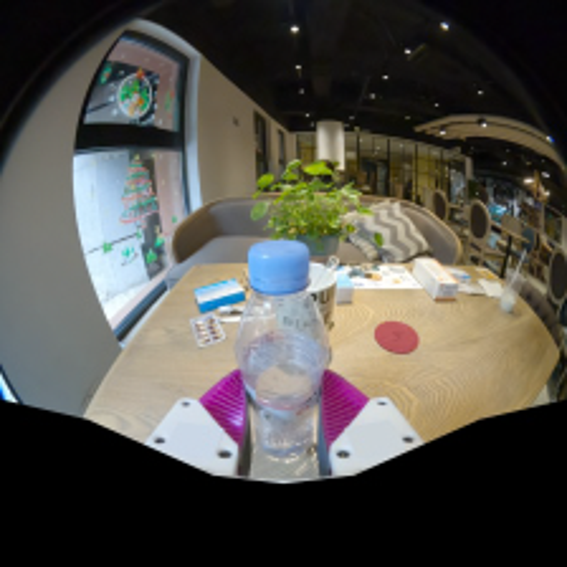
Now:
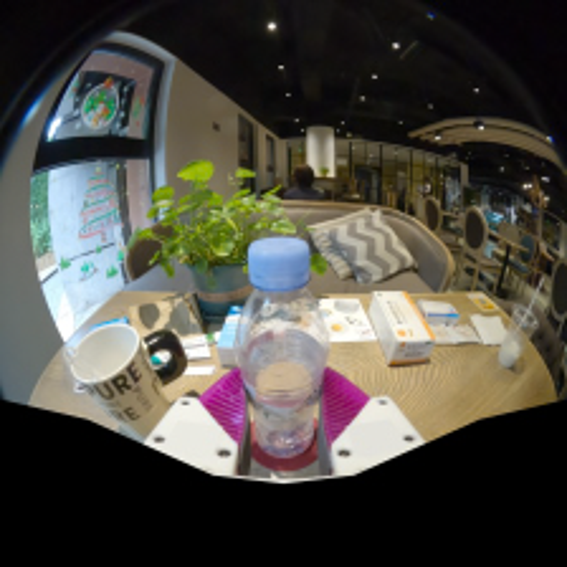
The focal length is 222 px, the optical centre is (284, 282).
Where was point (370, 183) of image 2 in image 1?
[376, 175]
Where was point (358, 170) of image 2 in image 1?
[364, 163]
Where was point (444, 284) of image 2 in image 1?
[455, 264]
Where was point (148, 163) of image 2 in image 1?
[180, 154]
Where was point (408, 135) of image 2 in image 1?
[414, 129]
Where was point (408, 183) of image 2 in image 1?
[414, 175]
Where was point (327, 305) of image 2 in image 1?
[385, 268]
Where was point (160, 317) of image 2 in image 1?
hidden
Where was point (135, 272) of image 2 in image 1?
[179, 256]
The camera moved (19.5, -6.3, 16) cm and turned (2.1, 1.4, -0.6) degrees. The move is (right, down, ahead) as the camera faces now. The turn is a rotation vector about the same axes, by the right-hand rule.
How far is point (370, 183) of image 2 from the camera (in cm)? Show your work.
Match in image 1: (376, 175)
Lens distortion: too large to triangulate
Depth by eye: about 542.4 cm
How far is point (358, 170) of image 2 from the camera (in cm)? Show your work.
Match in image 1: (364, 163)
Lens distortion: too large to triangulate
Depth by eye: about 535.5 cm
